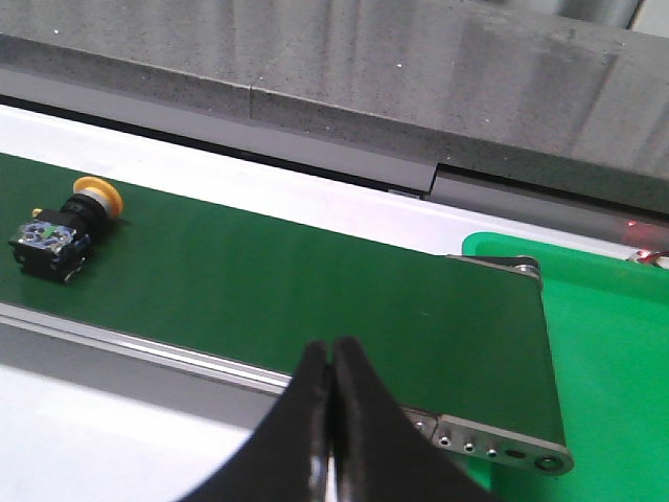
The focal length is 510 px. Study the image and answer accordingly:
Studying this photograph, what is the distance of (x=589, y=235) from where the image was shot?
1.968 feet

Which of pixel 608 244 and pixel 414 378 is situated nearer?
pixel 414 378

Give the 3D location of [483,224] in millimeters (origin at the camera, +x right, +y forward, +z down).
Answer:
(174, 587, -17)

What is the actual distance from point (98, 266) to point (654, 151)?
576 mm

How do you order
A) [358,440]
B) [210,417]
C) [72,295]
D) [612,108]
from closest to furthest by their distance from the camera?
[358,440] → [72,295] → [210,417] → [612,108]

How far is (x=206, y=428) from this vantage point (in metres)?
0.353

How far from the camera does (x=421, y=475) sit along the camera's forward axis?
0.205 ft

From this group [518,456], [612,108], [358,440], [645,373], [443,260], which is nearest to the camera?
[358,440]

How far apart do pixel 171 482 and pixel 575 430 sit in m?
0.289

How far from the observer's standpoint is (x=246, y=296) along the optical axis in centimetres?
35.8

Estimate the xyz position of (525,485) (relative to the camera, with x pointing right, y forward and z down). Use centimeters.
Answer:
(13.1, 35.0, 16.6)

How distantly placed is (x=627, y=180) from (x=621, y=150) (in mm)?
49

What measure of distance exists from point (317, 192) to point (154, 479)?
1.137ft

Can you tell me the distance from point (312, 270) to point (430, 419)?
5.42 inches

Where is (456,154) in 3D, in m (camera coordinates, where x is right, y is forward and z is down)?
(0.136, 0.557, -0.091)

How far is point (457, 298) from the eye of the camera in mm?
385

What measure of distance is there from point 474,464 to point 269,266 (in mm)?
192

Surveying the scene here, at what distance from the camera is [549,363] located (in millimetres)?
347

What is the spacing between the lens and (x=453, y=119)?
0.568 m

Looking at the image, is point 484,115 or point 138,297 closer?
point 138,297

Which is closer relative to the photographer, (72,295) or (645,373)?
(72,295)

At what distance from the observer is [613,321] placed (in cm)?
48.8

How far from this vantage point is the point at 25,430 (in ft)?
1.095
